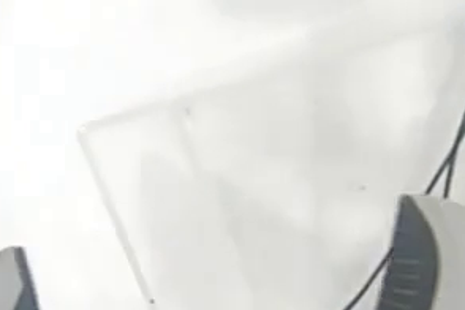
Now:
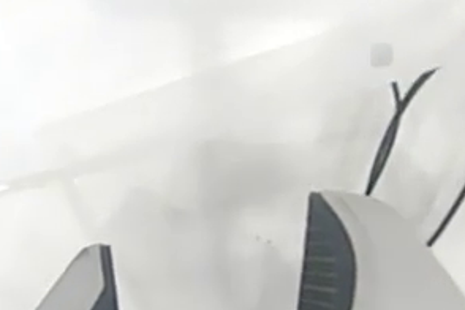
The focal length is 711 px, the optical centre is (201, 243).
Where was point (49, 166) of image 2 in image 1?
[168, 116]
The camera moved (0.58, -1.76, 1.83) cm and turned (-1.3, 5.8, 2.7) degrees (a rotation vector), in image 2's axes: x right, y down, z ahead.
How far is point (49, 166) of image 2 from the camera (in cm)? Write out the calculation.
In image 1: (168, 116)
Lens distortion: small
Corrected for the turn = (168, 116) rotated by (1.3, -5.8, -2.7) degrees = (89, 101)
Disparity in y = 101 - 166 = -65 px
Pixels from centre = 101 - 243 = -142 px
Depth = (focal length * move down - pixels from centre * move ahead) / disparity = (711 * (-1.76) - (-142) * 1.83) / (-65) = (-1251.36 - (-259.86)) / (-65) = -991.5 / (-65) = 15.3 cm
